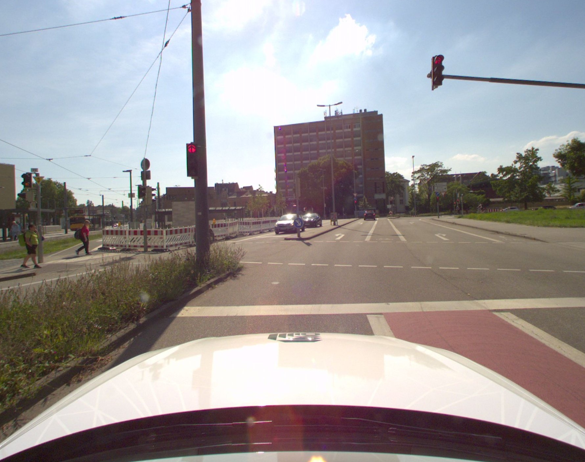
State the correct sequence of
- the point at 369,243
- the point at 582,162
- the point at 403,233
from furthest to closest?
1. the point at 582,162
2. the point at 403,233
3. the point at 369,243

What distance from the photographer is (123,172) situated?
20.3m

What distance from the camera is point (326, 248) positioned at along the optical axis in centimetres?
1350

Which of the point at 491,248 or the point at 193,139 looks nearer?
the point at 193,139

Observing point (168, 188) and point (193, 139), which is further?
point (168, 188)

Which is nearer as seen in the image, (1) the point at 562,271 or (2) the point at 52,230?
(1) the point at 562,271

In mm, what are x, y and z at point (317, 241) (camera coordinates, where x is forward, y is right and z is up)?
(16334, 1247, -515)

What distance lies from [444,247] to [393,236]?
5726 mm

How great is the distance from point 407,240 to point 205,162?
38.2 ft

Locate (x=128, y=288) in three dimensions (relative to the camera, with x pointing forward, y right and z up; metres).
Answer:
(4.40, -2.26, -0.77)

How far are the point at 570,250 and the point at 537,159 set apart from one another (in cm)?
8173

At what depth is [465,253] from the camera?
10946mm

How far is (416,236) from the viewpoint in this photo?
60.5 ft

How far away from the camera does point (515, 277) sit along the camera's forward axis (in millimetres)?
7208

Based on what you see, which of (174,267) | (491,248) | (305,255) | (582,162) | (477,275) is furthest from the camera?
(582,162)

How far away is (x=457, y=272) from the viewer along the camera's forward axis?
785 cm

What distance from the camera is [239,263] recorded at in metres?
9.02

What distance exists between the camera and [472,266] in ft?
28.4

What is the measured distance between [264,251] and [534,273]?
8.52 meters

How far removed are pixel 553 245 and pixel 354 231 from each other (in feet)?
39.7

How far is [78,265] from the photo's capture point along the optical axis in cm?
1180

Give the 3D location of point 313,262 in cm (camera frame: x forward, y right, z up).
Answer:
(999, 65, -94)

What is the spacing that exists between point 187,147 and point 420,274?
6.35 metres
